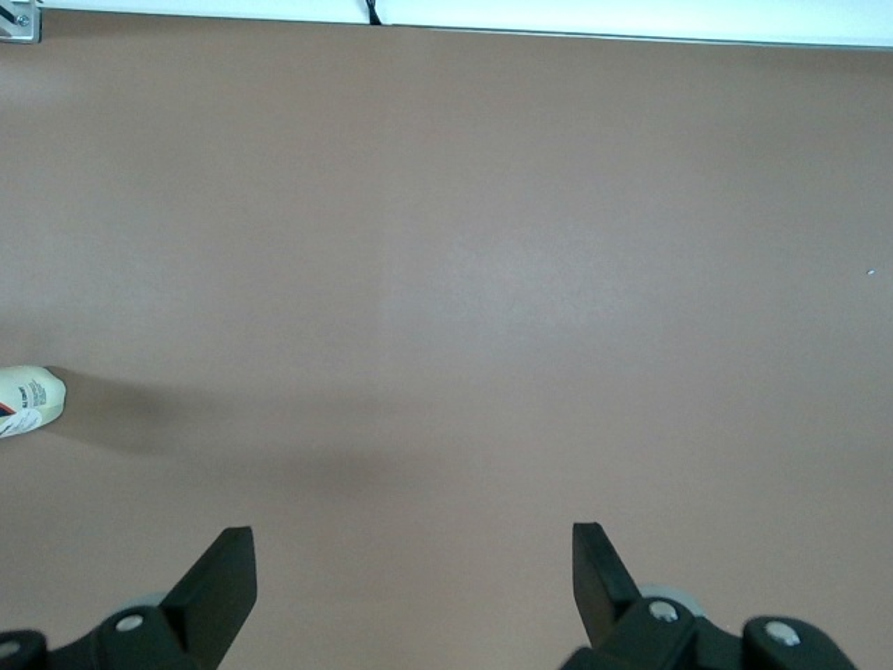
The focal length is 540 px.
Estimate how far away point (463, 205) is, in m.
0.633
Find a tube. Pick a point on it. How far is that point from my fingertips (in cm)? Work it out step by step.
Where the fingertips would meet: pixel (414, 533), depth ≈ 16.4 cm
Tube: pixel (27, 401), depth ≈ 54.9 cm
Ahead = object depth − fingertip depth = 54.9 − 16.4 = 38.5 cm
Right of the fingertips ≈ -42.3 cm
Down from the fingertips ≈ 0.6 cm
Straight-line distance = √(ahead² + right² + down²) = √(38.5² + (-42.3)² + 0.6²) = 57.2 cm
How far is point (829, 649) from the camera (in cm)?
9.2
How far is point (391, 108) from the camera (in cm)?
63.0
